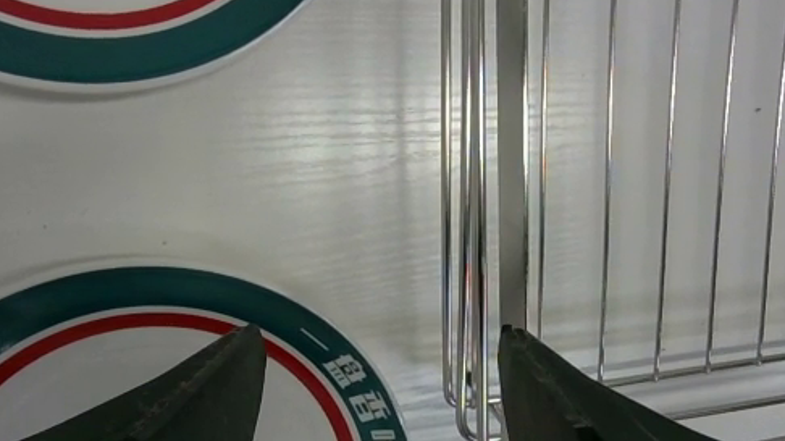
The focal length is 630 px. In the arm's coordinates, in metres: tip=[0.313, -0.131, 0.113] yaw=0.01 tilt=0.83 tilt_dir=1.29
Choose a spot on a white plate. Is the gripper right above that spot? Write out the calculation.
White plate: at (68, 343)
Going straight down, the gripper lands at: (306, 289)
Error right in the image ≈ -0.086 m
Error up in the image ≈ -0.016 m
Image right, in the arm's axes = (cos(yaw), sin(yaw)) = (cos(0.01), sin(0.01)) = (1.000, 0.010)
Image up, in the arm's axes = (-sin(yaw), cos(yaw)) = (-0.010, 1.000)
Move = error right · image right + error up · image up = -0.086 · (1.000, 0.010) + (-0.016) · (-0.010, 1.000) = (-0.086, -0.017) m
New position = tip + move = (0.313, -0.131) + (-0.086, -0.017) = (0.227, -0.148) m
Distance to move = √((-0.086)² + (-0.017)²) = 0.088 m
Lined up (within 0.02 m)? 0.088 ≥ 0.02, so no
